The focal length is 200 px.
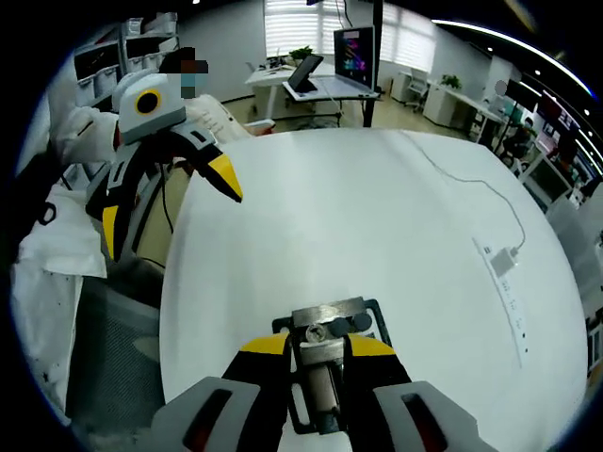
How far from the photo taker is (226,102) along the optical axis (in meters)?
3.178

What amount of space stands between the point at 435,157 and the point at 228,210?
0.559 metres

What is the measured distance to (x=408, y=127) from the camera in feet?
7.386

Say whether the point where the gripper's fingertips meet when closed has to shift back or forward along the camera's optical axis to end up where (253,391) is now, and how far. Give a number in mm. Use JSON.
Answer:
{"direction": "back", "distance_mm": 70}

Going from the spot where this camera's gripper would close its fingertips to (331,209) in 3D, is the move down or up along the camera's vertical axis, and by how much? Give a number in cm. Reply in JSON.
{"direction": "up", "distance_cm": 11.3}

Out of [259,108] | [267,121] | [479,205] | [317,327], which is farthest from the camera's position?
[259,108]

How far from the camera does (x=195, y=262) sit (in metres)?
0.278

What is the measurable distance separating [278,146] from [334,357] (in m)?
0.474

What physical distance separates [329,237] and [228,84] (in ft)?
14.191

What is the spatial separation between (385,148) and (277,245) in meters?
0.396

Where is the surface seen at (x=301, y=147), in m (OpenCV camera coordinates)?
(-0.026, -0.231, 0.462)

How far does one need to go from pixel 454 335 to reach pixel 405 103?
14.223 ft

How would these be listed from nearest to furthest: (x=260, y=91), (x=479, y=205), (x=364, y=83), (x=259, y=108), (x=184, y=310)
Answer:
(x=184, y=310)
(x=479, y=205)
(x=364, y=83)
(x=260, y=91)
(x=259, y=108)

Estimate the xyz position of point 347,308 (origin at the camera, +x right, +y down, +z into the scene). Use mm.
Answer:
(38, 72, 199)

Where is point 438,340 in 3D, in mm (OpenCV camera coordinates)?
(173, 137, 206)

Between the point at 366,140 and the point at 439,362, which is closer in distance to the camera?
the point at 439,362

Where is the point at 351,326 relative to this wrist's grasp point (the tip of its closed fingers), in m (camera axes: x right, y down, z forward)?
(0.036, 0.023, 0.054)

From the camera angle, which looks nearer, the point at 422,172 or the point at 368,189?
the point at 368,189

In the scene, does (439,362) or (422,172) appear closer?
(439,362)

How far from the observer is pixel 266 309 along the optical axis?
0.240 m

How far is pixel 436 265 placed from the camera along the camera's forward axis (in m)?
0.273

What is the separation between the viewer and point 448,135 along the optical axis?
7.567ft

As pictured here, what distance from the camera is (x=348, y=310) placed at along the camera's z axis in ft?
0.650

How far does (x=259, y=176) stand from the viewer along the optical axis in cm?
39.4

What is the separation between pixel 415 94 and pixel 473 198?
12.976ft

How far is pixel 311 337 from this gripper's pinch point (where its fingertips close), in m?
0.064

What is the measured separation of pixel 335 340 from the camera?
0.176 metres
